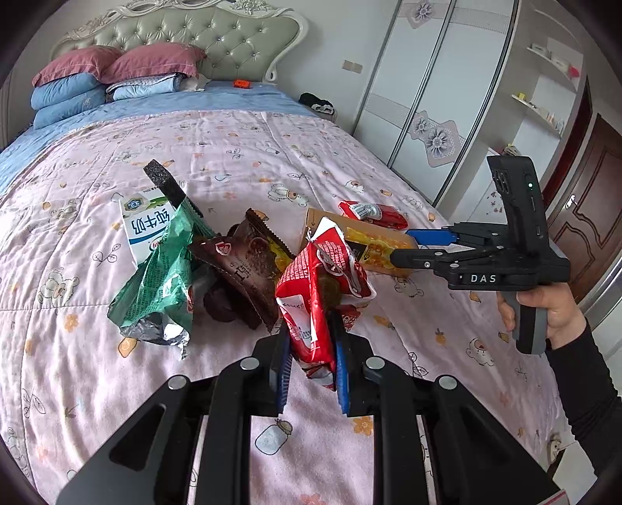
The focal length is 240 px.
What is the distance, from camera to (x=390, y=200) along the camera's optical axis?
1.318 feet

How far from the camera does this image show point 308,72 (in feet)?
5.12

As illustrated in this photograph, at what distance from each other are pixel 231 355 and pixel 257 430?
0.06 metres

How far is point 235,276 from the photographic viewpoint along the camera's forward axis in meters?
0.15

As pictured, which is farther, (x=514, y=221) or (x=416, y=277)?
(x=416, y=277)

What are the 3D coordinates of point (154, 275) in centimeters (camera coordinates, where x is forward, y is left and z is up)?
(13.9, 11.0, -1.1)

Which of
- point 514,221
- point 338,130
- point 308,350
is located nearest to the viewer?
point 308,350

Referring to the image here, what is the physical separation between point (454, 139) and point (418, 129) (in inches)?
13.20

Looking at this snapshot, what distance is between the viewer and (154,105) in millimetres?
667

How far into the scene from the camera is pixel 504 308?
0.18m

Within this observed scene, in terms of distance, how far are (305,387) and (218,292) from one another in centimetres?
9.1

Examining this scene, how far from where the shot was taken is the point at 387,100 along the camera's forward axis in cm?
163.9

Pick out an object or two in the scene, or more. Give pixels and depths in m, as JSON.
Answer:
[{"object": "torn red snack bag", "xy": [322, 287], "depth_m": 0.106}, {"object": "bed", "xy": [233, 155], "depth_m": 0.376}, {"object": "crumpled green bag", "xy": [163, 279], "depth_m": 0.142}, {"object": "black foam block", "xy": [165, 182], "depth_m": 0.176}, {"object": "brown wrapper", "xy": [241, 264], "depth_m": 0.167}, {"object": "white milk carton", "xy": [145, 229], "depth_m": 0.167}]

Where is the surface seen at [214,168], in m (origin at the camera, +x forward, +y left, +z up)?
(0.332, 0.152, 0.142)

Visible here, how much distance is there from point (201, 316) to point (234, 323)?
1.08 inches

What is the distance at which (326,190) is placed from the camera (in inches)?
14.22

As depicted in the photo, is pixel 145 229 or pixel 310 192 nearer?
pixel 145 229

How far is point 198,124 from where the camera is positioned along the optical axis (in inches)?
18.46
